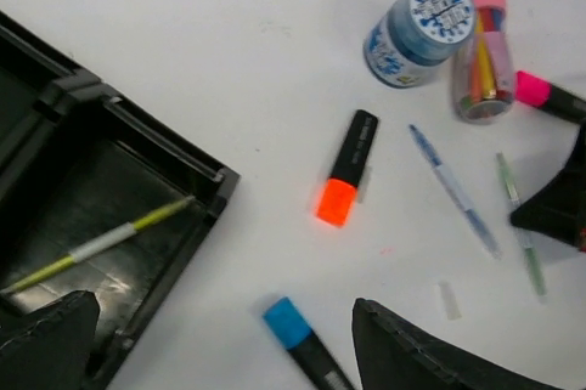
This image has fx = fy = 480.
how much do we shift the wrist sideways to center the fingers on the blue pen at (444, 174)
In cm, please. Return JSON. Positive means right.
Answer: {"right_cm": 18.8}
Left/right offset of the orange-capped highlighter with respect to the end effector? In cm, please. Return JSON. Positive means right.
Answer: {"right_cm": 8.5}
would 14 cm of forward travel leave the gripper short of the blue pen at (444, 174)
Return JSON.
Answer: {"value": true}
